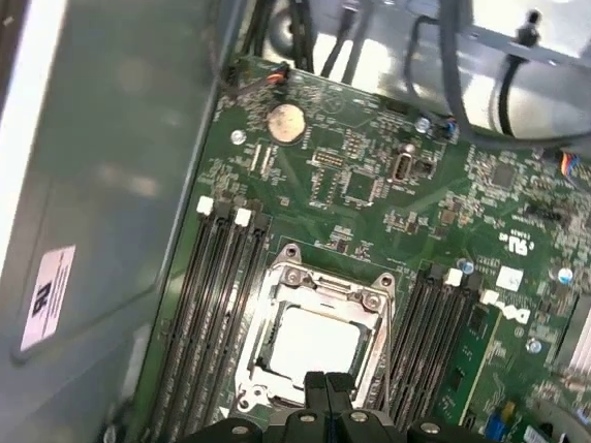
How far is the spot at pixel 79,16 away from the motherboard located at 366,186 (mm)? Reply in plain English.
It's about 165 mm.
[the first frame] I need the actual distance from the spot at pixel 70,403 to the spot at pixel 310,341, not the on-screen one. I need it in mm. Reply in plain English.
My estimate is 120 mm.
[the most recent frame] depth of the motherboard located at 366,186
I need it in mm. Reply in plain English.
Its depth is about 232 mm.
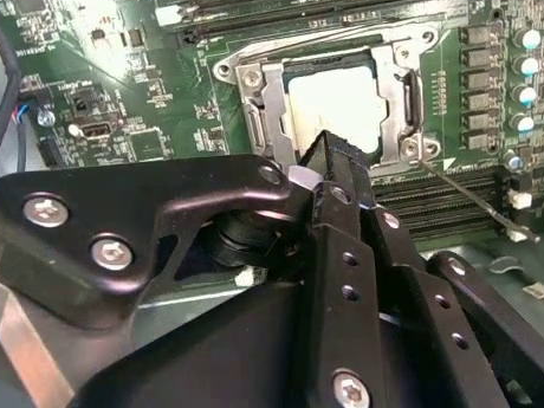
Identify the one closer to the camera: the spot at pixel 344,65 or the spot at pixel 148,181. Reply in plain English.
The spot at pixel 148,181 sits closer.
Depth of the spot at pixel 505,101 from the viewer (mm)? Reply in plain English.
Somewhere near 224 mm.
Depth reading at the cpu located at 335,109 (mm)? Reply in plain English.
Close to 219 mm.
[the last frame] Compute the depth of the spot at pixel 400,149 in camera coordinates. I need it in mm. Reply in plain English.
232 mm or so.
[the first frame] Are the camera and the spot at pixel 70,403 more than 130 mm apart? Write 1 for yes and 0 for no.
1
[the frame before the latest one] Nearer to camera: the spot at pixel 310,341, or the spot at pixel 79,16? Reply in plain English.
the spot at pixel 79,16
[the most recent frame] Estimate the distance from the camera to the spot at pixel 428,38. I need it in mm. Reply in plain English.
I'd estimate 211 mm.
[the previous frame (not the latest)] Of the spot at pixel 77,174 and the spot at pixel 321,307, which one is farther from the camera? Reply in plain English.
The spot at pixel 321,307 is more distant.
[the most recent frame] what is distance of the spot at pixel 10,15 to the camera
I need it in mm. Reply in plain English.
Estimated at 209 mm.
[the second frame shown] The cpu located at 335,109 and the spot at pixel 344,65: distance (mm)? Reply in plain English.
roughly 21 mm
